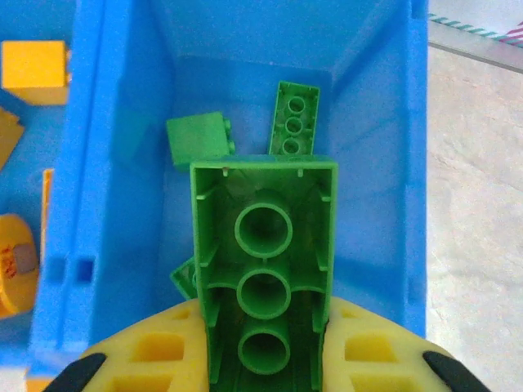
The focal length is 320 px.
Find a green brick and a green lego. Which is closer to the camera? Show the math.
Green brick: at (273, 265), depth ~ 7.6 cm
Green lego: at (298, 100), depth ~ 24.4 cm
Comparison: 7.6 < 24.4
Closer: green brick
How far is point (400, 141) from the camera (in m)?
0.16
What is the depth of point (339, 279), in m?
0.22
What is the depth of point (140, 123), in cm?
17.3
